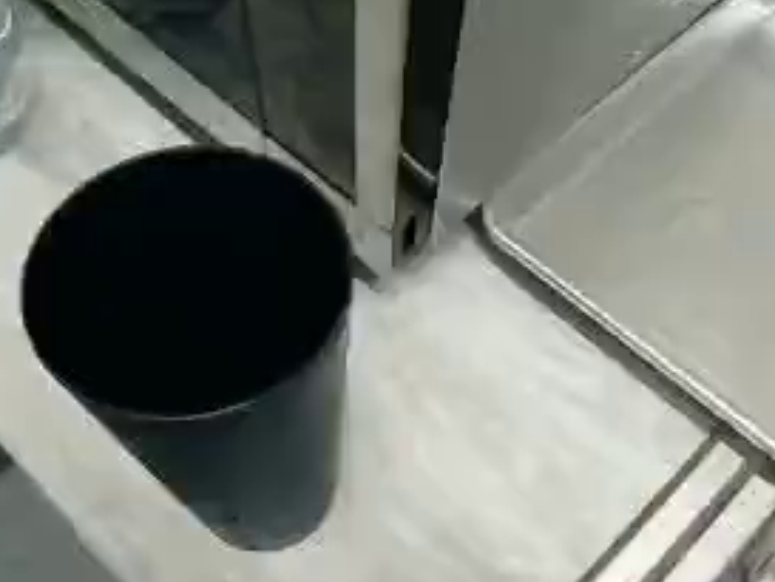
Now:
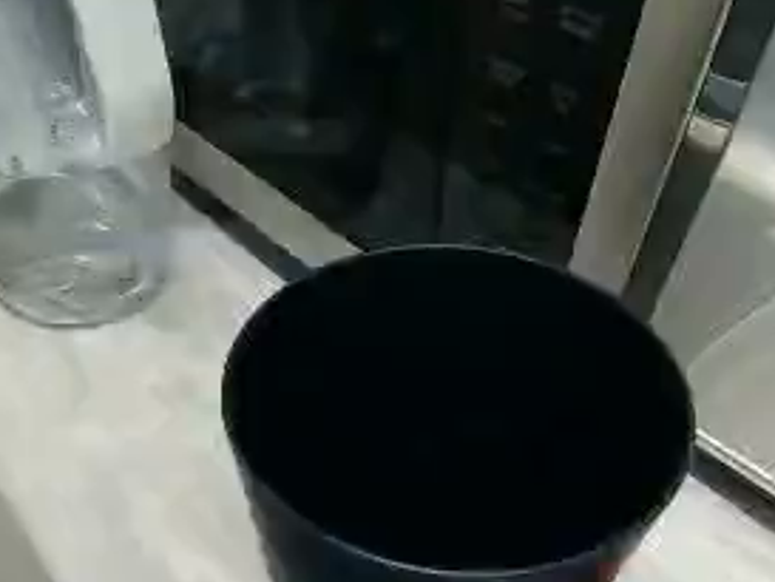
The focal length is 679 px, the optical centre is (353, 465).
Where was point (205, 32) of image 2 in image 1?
out of view
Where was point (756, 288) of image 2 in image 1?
[574, 97]
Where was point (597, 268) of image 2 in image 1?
[375, 120]
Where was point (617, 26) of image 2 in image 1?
out of view
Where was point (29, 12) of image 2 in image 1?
out of view
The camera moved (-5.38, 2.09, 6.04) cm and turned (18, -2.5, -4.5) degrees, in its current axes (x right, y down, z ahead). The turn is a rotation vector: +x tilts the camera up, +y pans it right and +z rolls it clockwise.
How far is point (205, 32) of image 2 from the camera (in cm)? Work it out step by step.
Match in image 1: out of view, so can't triangulate
Depth ≈ 34.4 cm
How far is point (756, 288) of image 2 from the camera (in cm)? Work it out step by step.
Match in image 1: (574, 97)
Lens distortion: small
Corrected for the turn = (574, 97) rotated by (-18, 2.5, 4.5) degrees = (600, 353)
Disparity in x = 600 - 756 = -156 px
Pixels from centre = 600 - 353 = 247 px
Depth = (focal length × move right - pixels from centre × move ahead) / disparity = (679 × (-5.38) - 247 × 6.04) / (-156) = (-3653.02 - 1491.88) / (-156) = -5144.9 / (-156) = 33.0 cm
